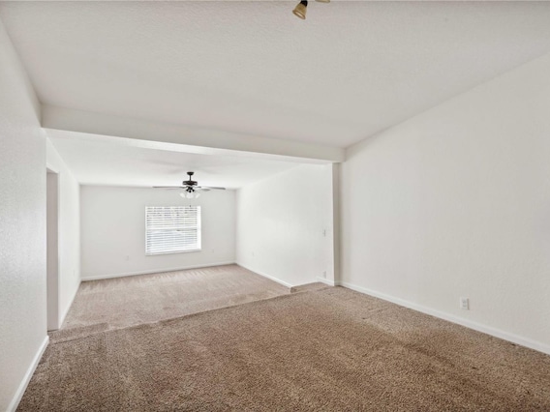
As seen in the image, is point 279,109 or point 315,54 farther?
point 279,109

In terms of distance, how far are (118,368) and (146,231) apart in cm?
609

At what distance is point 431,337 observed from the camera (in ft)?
8.91

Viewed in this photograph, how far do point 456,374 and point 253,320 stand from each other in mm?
1966

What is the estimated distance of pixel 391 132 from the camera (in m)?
3.77

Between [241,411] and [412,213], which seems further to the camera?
[412,213]

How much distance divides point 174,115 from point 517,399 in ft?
12.2

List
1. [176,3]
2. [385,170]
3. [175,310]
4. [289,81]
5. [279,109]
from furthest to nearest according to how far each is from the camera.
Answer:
[175,310], [385,170], [279,109], [289,81], [176,3]

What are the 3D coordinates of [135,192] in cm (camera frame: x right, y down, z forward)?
(-381, -35, 779)

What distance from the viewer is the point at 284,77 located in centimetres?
257

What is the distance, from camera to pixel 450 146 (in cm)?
310

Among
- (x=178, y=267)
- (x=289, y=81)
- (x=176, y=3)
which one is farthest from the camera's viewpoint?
(x=178, y=267)

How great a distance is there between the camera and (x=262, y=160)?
15.5 feet

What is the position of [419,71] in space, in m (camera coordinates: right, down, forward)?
(1.35, -1.25, 2.57)

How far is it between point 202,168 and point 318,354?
13.6 ft

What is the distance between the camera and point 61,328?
159 inches

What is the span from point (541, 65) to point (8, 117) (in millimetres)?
4101

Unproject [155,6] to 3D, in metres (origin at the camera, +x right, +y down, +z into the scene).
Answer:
(-0.72, -1.21, 1.72)

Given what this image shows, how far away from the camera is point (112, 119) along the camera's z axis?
2956 millimetres

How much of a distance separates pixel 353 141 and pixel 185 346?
348 centimetres

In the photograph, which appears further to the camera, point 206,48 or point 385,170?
point 385,170

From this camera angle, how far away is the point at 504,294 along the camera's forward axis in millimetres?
2637

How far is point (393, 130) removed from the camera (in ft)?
12.3
